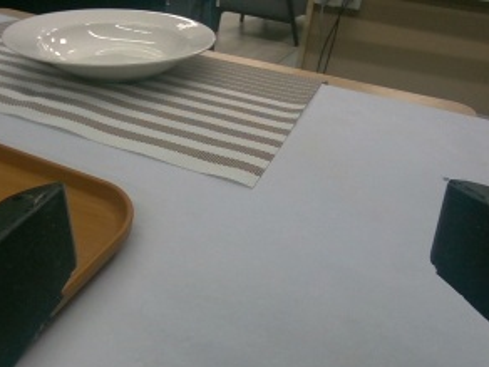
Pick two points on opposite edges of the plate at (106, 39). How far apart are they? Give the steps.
Physical span ≈ 19.1 cm
Edge pixels: (5, 44), (211, 44)
Apparent span = 211 − 5 = 206 px
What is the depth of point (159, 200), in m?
0.220
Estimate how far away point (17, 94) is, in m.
0.320
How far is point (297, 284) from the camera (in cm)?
17.5
